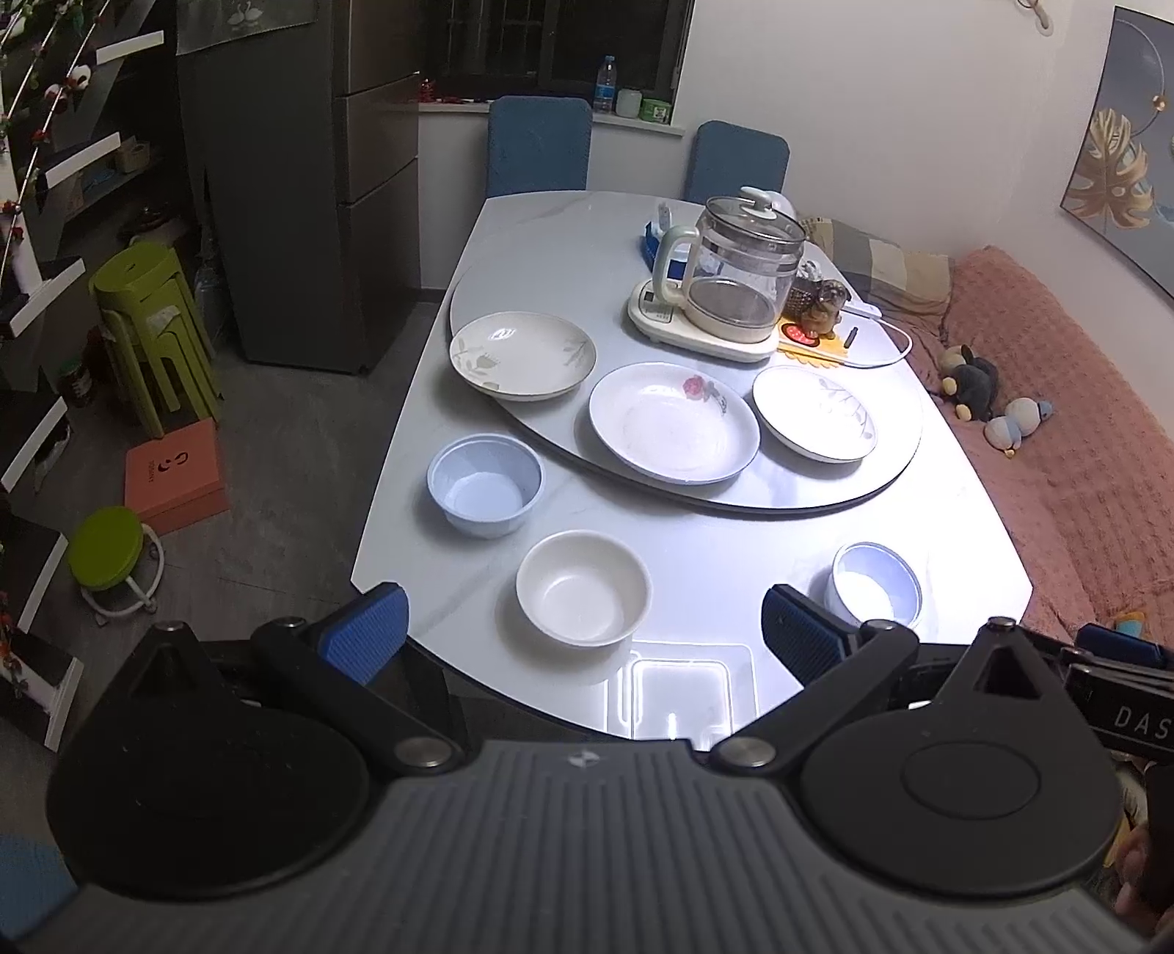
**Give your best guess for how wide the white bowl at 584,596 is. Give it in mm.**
122 mm

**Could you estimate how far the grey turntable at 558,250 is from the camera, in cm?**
102.9 cm

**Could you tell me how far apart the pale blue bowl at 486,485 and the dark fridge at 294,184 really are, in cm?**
138.5 cm

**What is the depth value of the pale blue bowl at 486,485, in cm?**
61.2 cm

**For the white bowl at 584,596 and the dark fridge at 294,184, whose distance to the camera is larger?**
The dark fridge

